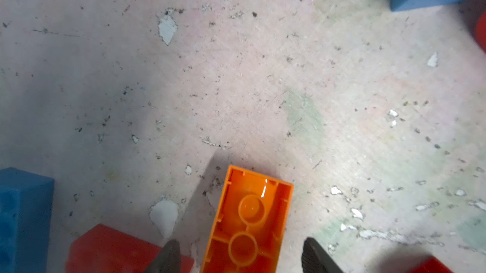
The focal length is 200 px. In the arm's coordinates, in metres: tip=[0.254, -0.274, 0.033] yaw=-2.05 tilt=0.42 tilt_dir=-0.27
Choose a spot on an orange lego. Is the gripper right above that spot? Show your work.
Orange lego: at (238, 268)
Going straight down, the gripper lands at: (241, 241)
Offset right in the picture ~ -0.001 m
Offset up in the picture ~ -0.009 m
Picture right, in the arm's axes = (cos(yaw), sin(yaw)) = (cos(-2.05), sin(-2.05)) = (-0.461, -0.887)
Picture up, in the arm's axes = (-sin(yaw), cos(yaw)) = (0.887, -0.461)
Move = offset right * picture right + offset up * picture up = -0.001 * (-0.461, -0.887) + (-0.009) * (0.887, -0.461) = (-0.008, 0.005) m
Target = tip + move = (0.254, -0.274) + (-0.008, 0.005) = (0.246, -0.269) m
Distance to move = sqrt((-0.008)**2 + 0.005**2) = 0.009 m
Lined up (within 0.02 m)? 0.009 < 0.02, so yes
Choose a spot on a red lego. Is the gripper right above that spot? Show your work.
Red lego: at (110, 258)
Going straight down, the gripper lands at: (241, 241)
Offset right in the picture ~ -0.068 m
Offset up in the picture ~ -0.013 m
Picture right, in the arm's axes = (cos(yaw), sin(yaw)) = (cos(-2.05), sin(-2.05)) = (-0.461, -0.887)
Picture up, in the arm's axes = (-sin(yaw), cos(yaw)) = (0.887, -0.461)
Move = offset right * picture right + offset up * picture up = -0.068 * (-0.461, -0.887) + (-0.013) * (0.887, -0.461) = (0.020, 0.066) m
Target = tip + move = (0.254, -0.274) + (0.020, 0.066) = (0.274, -0.208) m
Distance to move = sqrt(0.020**2 + 0.066**2) = 0.069 m
Lined up (within 0.02 m)? 0.069 >= 0.02, so no
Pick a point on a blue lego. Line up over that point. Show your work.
Blue lego: at (6, 198)
Going straight down, the gripper lands at: (241, 241)
Offset right in the picture ~ -0.123 m
Offset up in the picture ~ 0.015 m
Picture right, in the arm's axes = (cos(yaw), sin(yaw)) = (cos(-2.05), sin(-2.05)) = (-0.461, -0.887)
Picture up, in the arm's axes = (-sin(yaw), cos(yaw)) = (0.887, -0.461)
Move = offset right * picture right + offset up * picture up = -0.123 * (-0.461, -0.887) + 0.015 * (0.887, -0.461) = (0.070, 0.102) m
Target = tip + move = (0.254, -0.274) + (0.070, 0.102) = (0.324, -0.172) m
Distance to move = sqrt(0.070**2 + 0.102**2) = 0.124 m
Lined up before moving (within 0.02 m)? 0.124 >= 0.02, so no
